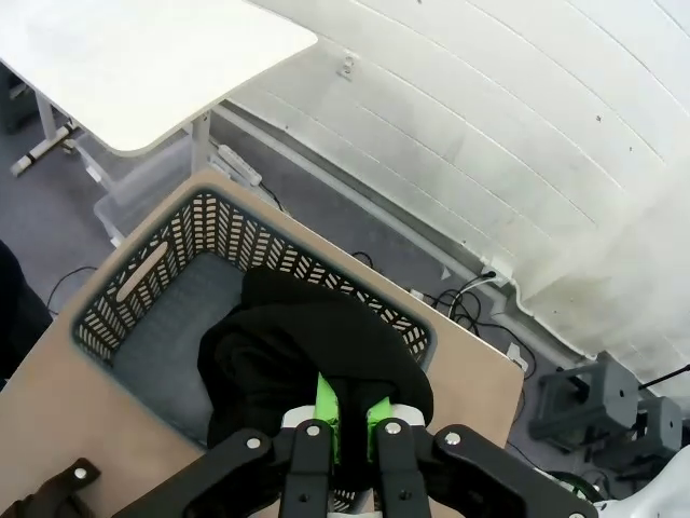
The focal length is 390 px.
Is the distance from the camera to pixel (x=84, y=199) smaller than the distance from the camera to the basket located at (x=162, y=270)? no
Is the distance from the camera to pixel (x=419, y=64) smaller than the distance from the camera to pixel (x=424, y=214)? yes
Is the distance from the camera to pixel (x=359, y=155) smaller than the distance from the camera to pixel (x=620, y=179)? no
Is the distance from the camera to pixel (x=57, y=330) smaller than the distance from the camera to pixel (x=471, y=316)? yes
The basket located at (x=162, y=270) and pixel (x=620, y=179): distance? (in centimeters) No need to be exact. 141
